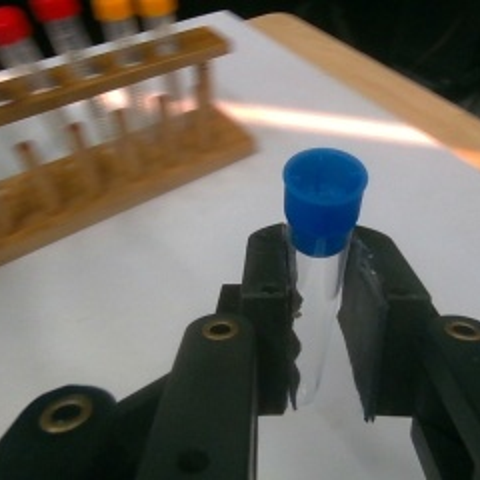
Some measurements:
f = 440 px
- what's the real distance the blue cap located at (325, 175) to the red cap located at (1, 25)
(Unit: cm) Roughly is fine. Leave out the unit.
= 25
